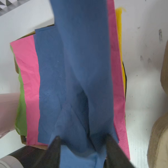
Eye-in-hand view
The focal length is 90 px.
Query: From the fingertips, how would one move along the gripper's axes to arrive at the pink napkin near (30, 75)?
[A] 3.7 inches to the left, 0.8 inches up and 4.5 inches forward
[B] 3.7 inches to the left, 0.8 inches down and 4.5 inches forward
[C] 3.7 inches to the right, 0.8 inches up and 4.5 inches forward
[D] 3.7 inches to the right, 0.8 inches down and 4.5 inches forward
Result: A
